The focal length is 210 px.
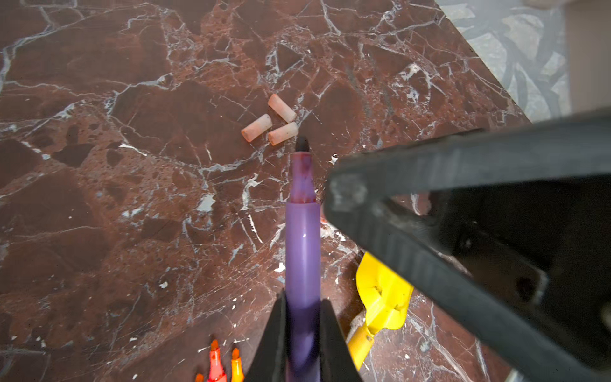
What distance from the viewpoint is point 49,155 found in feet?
0.663

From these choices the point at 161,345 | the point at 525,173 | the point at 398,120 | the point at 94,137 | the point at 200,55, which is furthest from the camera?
the point at 398,120

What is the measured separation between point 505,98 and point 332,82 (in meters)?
0.355

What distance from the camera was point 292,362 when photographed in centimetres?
6.2

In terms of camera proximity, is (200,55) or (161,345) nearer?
(161,345)

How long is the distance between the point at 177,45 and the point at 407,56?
35.8 cm

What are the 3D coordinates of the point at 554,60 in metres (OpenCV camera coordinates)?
(0.470, -0.228, 0.403)

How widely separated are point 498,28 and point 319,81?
0.438 m

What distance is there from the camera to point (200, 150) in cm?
23.8

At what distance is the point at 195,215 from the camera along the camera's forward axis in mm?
218

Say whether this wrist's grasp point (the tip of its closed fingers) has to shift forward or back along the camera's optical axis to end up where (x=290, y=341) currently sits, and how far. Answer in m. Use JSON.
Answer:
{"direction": "back", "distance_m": 0.021}

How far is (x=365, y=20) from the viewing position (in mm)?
373

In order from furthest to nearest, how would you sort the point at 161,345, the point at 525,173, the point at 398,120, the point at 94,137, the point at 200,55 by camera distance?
the point at 398,120 > the point at 200,55 > the point at 94,137 > the point at 161,345 > the point at 525,173

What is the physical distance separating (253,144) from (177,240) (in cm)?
12.5

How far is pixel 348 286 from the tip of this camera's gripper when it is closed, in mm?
157

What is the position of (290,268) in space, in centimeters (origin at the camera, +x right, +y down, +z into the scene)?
(-0.6, 2.9, 8.6)

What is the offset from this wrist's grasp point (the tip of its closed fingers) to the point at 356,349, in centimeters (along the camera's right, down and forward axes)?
(4.7, 8.3, 9.9)

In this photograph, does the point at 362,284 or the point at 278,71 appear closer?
the point at 362,284

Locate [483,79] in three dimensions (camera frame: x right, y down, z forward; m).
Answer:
(0.342, -0.197, 0.409)

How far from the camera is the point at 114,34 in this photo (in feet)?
0.830

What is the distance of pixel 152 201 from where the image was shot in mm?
212

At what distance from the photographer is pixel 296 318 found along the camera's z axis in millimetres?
81

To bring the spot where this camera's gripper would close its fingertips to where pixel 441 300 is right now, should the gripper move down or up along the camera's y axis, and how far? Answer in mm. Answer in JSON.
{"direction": "up", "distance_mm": 24}

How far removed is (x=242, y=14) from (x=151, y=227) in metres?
0.296

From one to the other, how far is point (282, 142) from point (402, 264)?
0.747ft

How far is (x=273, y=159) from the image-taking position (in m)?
0.257

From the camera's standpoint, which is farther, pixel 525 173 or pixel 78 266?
pixel 78 266
